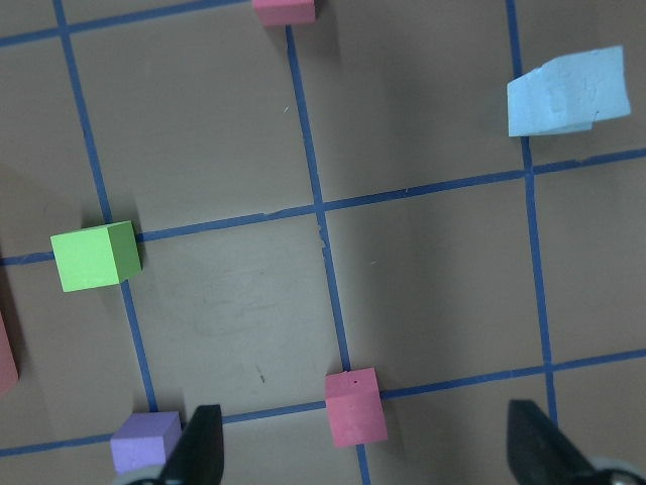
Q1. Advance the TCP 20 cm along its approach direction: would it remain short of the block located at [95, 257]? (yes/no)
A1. yes

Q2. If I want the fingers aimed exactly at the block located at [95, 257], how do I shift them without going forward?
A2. 24.4 cm to the left / 1.0 cm up

